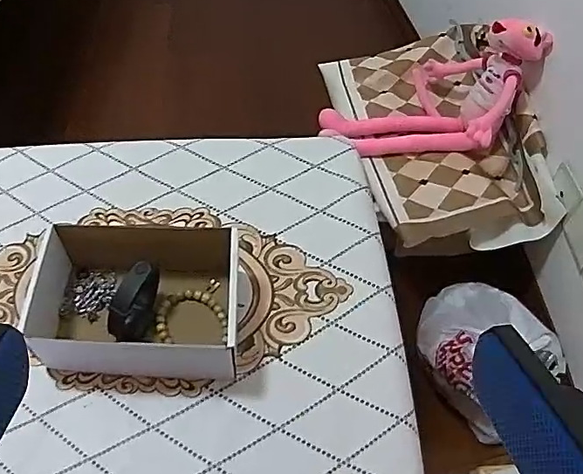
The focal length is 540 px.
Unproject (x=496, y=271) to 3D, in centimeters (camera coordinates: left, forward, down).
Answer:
(-40.8, 102.1, 7.4)

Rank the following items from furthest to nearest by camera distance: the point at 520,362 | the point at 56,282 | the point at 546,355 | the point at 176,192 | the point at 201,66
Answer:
the point at 201,66, the point at 546,355, the point at 176,192, the point at 56,282, the point at 520,362

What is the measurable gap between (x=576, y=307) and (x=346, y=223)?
1.713 feet

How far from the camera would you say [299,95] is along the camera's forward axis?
1.408 meters

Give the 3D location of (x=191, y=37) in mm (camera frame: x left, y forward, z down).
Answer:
(304, 1555, -612)

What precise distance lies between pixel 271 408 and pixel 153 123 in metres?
1.025

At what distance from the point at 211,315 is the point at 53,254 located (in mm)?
160

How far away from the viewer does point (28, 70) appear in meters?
1.435

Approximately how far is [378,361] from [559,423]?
410mm

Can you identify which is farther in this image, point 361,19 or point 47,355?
point 361,19

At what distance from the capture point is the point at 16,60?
1.464m

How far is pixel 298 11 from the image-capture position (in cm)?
167.1

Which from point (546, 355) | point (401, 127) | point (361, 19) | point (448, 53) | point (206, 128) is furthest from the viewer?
point (361, 19)

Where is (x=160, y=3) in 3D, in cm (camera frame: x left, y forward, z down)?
(44.7, 168.6, -79.6)

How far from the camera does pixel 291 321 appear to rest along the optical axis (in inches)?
19.82

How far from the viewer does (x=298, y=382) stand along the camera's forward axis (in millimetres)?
467

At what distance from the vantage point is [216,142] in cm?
64.3

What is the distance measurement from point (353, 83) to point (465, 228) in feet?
1.290

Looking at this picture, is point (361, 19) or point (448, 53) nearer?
point (448, 53)

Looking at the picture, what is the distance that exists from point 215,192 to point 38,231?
204 millimetres

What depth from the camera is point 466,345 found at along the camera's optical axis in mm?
779

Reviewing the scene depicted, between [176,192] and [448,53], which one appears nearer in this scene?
[176,192]

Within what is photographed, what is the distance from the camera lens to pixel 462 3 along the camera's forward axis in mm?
1138
